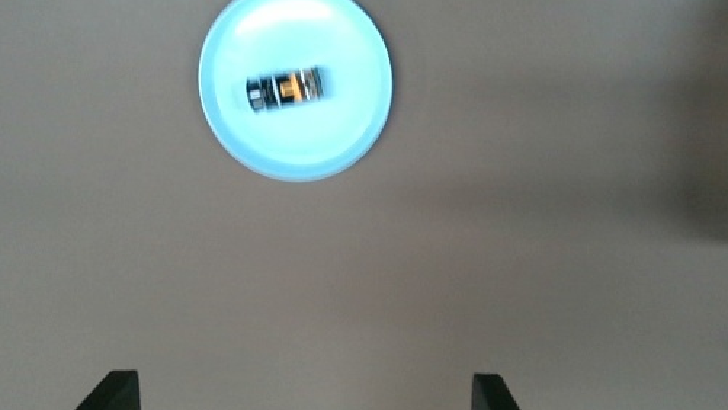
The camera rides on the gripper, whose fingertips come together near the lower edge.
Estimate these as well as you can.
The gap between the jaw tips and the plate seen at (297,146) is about 41.7 cm.
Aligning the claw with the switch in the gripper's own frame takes 4.0 cm left and 12.4 cm up.
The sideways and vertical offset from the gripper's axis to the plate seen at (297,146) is 3.5 cm left and 7.2 cm up.
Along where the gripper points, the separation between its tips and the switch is 36.7 cm.
